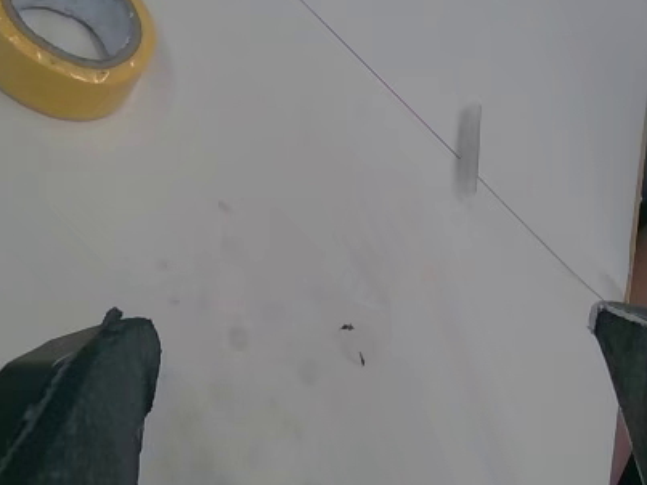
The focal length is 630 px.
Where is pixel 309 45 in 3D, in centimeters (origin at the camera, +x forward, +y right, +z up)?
(27.5, -0.7, 8.4)

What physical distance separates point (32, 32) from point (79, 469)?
0.14m

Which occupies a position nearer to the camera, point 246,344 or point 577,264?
point 246,344

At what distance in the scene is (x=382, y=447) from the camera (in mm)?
204

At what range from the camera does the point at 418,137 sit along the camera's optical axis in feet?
0.97

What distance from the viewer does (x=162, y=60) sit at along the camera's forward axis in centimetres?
21.8

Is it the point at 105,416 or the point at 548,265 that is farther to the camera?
the point at 548,265

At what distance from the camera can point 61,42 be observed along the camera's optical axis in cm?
18.7

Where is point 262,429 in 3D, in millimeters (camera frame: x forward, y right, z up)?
(180, -18, -54)

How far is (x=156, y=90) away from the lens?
0.21m

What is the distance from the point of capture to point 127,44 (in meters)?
0.19

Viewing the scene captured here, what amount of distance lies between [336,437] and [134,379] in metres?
0.12

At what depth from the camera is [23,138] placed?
6.88 inches

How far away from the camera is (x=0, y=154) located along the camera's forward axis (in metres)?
0.17

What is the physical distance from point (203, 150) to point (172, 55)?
0.123 ft

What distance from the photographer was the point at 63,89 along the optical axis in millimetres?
172

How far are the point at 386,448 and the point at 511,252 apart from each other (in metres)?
0.14

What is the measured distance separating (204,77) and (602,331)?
0.559ft

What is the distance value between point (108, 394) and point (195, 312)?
4.23 inches

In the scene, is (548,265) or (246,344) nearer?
(246,344)

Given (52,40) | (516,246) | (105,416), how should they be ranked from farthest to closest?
(516,246)
(52,40)
(105,416)

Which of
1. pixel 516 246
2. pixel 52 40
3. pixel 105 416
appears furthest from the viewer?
pixel 516 246

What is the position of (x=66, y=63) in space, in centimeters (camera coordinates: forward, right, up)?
(17.0, -6.9, 4.8)
